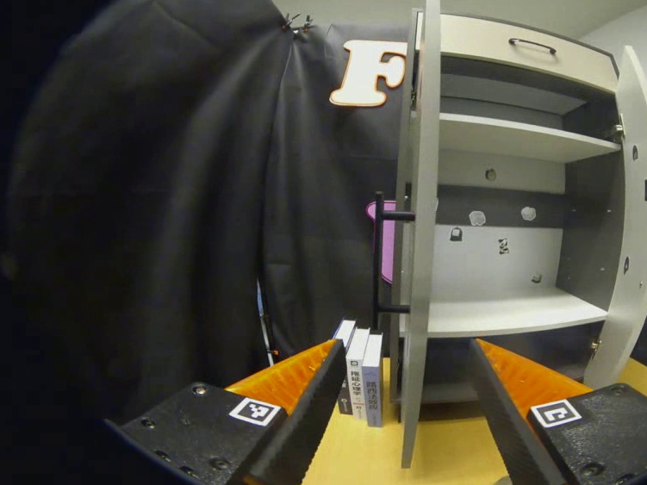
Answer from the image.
From where the picture was taken, pixel (202, 139) is about 544 mm away.
Between pixel (507, 177) and the grey cabinet at (514, 313), the lens is nearest to the grey cabinet at (514, 313).
Of pixel (471, 221) and pixel (368, 321), the one with the larger depth is pixel (368, 321).
The real-world distance between pixel (426, 125) and the grey cabinet at (514, 313) is approximately 543 mm.
